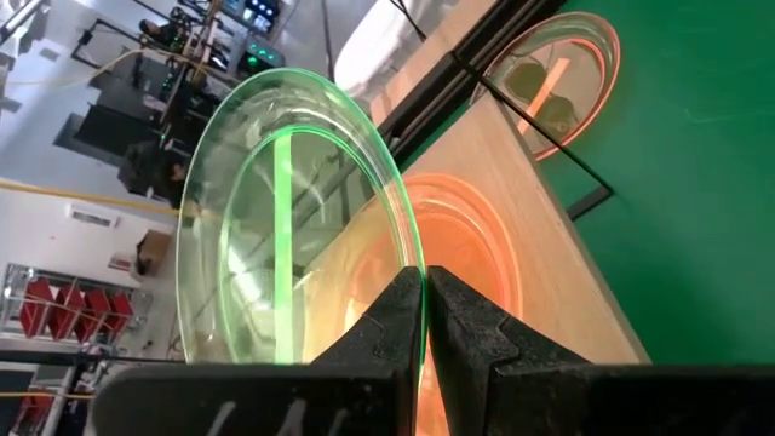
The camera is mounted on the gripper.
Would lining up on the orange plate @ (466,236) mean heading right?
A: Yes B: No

A: Yes

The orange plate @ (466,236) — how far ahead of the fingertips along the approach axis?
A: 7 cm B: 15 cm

A: 7 cm

